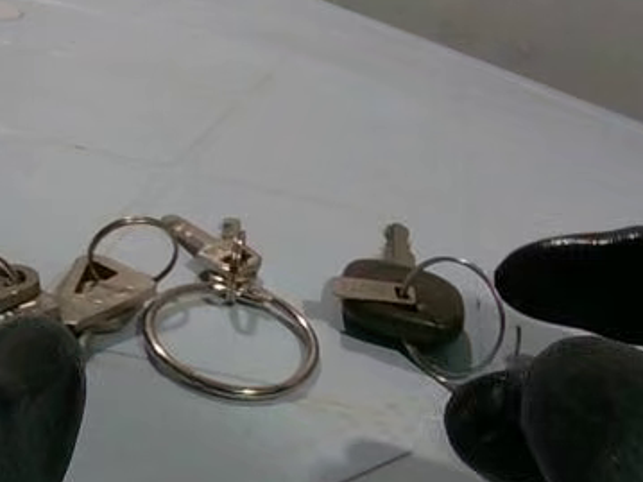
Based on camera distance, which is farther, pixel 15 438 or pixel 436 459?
pixel 436 459

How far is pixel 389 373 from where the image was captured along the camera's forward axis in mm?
169

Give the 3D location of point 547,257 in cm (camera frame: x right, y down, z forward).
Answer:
(5.5, 0.4, 18.3)

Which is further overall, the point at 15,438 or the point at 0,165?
the point at 0,165

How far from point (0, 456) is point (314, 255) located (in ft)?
0.488

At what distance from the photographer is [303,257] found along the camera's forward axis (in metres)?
0.211

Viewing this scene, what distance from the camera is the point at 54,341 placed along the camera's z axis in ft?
0.295

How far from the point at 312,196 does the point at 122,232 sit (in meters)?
0.079

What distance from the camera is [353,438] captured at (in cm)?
14.6

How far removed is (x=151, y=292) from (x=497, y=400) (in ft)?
0.282

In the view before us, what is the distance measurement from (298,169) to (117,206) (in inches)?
3.38

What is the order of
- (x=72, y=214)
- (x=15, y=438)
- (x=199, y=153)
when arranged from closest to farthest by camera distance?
1. (x=15, y=438)
2. (x=72, y=214)
3. (x=199, y=153)

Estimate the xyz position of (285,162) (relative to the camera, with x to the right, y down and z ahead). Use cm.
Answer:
(-1.4, -3.0, 28.1)

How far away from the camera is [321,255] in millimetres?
214

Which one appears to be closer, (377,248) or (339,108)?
(377,248)

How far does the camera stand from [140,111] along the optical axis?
29.7 centimetres

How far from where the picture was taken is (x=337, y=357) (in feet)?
0.559

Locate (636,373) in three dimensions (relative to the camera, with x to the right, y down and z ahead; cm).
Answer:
(3.6, 1.5, 8.6)

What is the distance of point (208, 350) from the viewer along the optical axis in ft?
0.524

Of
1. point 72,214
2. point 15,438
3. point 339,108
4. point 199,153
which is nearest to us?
point 15,438

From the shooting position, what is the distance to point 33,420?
0.252 feet

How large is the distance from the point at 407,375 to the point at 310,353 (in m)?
0.023

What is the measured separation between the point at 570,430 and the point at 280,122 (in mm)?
251
